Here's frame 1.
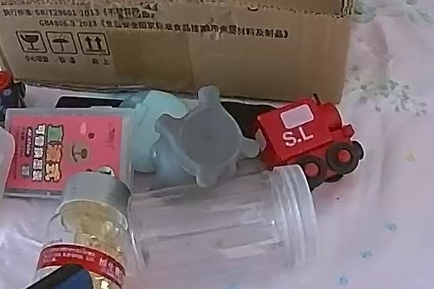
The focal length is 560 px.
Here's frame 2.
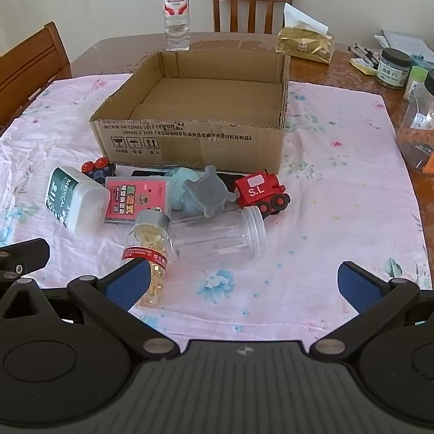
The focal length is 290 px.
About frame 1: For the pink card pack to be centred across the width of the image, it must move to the right.
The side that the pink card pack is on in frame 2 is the left.
